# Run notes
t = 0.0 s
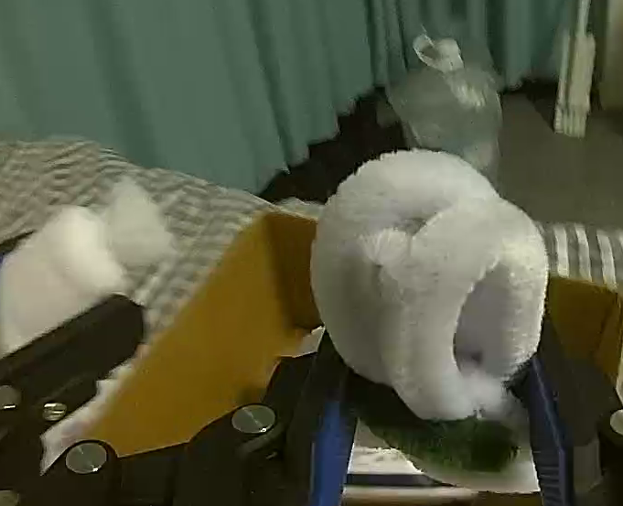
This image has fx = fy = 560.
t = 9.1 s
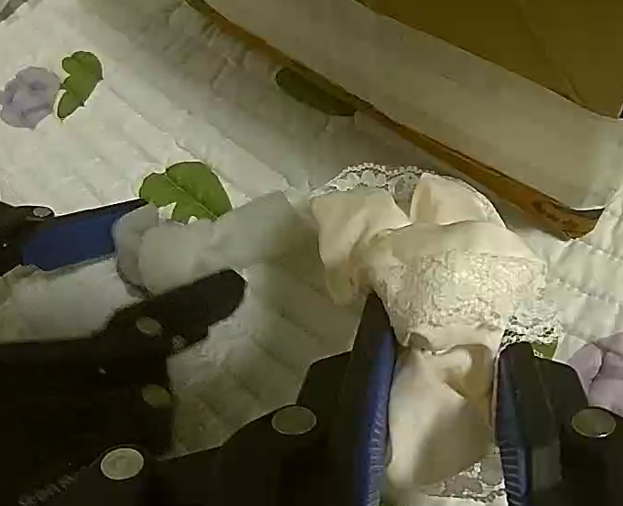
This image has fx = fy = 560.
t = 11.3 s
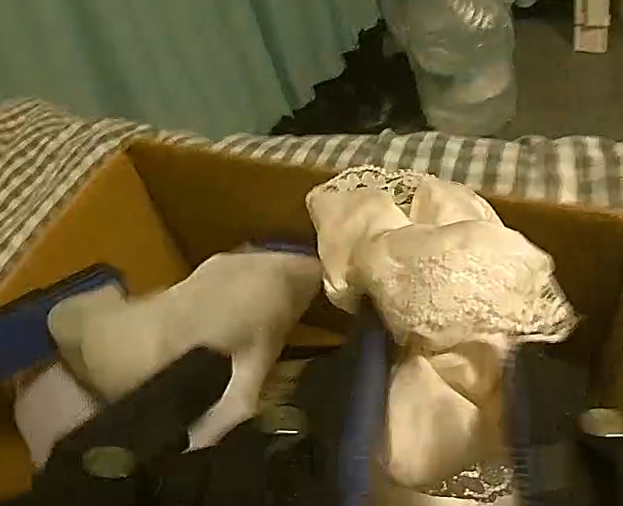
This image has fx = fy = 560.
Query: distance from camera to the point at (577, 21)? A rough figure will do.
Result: ~151 centimetres.
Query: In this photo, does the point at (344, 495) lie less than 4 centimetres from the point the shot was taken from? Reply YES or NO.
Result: NO.
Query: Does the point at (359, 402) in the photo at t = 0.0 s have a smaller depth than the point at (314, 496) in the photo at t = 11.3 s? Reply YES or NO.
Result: NO.
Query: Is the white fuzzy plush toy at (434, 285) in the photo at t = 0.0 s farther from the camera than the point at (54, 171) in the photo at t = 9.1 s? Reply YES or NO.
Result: NO.
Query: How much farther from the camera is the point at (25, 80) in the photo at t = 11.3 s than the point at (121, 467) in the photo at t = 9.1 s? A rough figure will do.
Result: 76 centimetres.
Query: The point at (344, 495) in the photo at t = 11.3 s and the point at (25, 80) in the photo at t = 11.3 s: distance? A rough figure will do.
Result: ~96 centimetres.
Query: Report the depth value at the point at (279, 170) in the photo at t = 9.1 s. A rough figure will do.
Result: ~21 centimetres.
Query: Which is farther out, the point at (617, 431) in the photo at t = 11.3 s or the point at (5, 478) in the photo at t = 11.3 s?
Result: The point at (5, 478) in the photo at t = 11.3 s.
